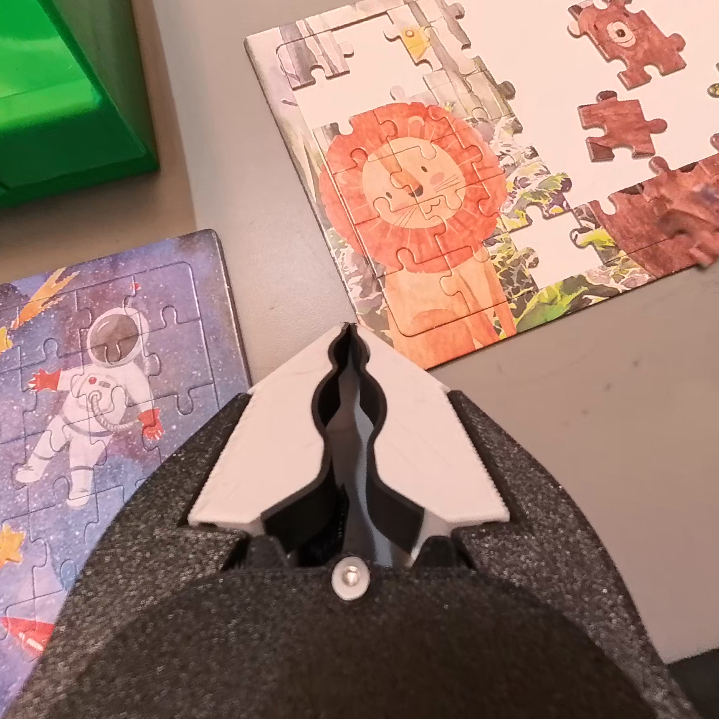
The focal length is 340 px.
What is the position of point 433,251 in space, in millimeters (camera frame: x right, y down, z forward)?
(35, -52, 163)

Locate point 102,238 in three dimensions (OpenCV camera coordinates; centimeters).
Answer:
(-12.9, -6.1, 16.8)

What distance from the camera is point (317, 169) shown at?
0.573 feet

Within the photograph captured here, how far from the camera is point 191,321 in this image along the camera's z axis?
15.4 centimetres

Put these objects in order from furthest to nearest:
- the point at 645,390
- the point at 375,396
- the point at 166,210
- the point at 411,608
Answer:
the point at 166,210 > the point at 645,390 > the point at 375,396 > the point at 411,608

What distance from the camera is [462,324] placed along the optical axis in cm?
15.5

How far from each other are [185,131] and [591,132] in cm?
21.5

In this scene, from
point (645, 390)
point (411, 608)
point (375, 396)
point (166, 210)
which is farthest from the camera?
point (166, 210)

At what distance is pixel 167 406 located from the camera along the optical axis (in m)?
0.145

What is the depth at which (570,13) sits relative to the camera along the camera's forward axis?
0.194 metres

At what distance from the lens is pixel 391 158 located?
0.575ft

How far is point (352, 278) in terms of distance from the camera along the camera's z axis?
0.161m

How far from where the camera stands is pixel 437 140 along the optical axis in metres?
0.177

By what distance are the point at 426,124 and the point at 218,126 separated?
0.112m

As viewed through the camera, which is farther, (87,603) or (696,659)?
(696,659)

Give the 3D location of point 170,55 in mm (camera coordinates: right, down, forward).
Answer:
(-109, -175, 194)

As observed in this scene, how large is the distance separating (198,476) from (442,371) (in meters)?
0.109

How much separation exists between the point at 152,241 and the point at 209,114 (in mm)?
80

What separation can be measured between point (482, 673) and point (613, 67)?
273mm

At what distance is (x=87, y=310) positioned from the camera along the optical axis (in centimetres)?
15.5

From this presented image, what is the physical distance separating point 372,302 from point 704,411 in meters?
0.149

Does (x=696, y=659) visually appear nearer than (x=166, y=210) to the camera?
Yes
